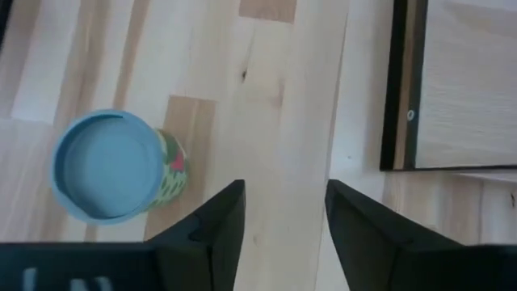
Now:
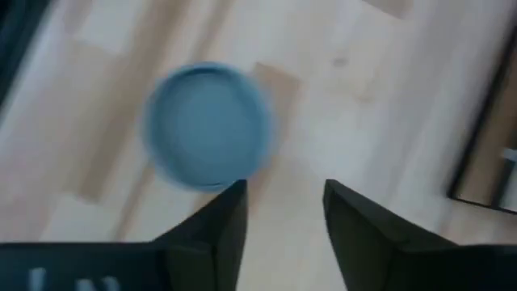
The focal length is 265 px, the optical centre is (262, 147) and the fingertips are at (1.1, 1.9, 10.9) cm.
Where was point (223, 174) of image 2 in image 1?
[127, 204]
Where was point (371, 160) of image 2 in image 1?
[297, 153]
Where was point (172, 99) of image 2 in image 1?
[79, 145]
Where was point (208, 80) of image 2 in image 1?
[109, 124]
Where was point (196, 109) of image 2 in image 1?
[97, 153]
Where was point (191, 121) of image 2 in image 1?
[94, 166]
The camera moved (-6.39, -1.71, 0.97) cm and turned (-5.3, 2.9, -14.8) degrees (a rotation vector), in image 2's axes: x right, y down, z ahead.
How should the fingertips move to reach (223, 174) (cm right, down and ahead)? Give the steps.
Same point in image 1: (127, 204)
Lens distortion: small
Without the rotation = (127, 204) rotated by (5.3, -2.9, 14.8) degrees = (104, 142)
Parallax in x = 104 - 223 = -119 px
Pixels from centre = 104 - 262 = -158 px
Depth = (focal length × move right - pixels from centre × move ahead) / parallax = (265 × (-6.39) - (-158) × 0.97) / (-119) = (-1693.35 - (-153.26)) / (-119) = -1540.09 / (-119) = 12.9 cm
Right of the camera = (x - centre x) × depth / focal length = (223 - 262) × 12.9 / 265 = -1.9 cm
Down from the camera = (y - centre y) × depth / focal length = (174 - 147) × 12.9 / 265 = 1.3 cm
From the fingertips = (right, down, depth) - fingertips = (-1.9, 1.3, 12.9) - (1.1, 1.9, 10.9) = (-3.0, -0.6, 2.0) cm
Is that point where the fingertips would close? no
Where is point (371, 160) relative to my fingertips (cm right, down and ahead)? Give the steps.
Same point in image 1: (297, 153)
Lens distortion: small
Without the rotation = (297, 153) rotated by (5.3, -2.9, 14.8) degrees = (284, 136)
Parallax in x = 284 - 371 = -87 px
Pixels from centre = 284 - 262 = 22 px
Depth = (focal length × move right - pixels from centre × move ahead) / parallax = (265 × (-6.39) - 22 × 0.97) / (-87) = (-1693.35 - 21.34) / (-87) = -1714.69 / (-87) = 19.7 cm
Right of the camera = (x - centre x) × depth / focal length = (371 - 262) × 19.7 / 265 = 8.1 cm
Down from the camera = (y - centre y) × depth / focal length = (160 - 147) × 19.7 / 265 = 1.0 cm
From the fingertips = (right, down, depth) - fingertips = (8.1, 1.0, 19.7) - (1.1, 1.9, 10.9) = (7.0, -0.9, 8.8) cm
Is that point where the fingertips would close? no
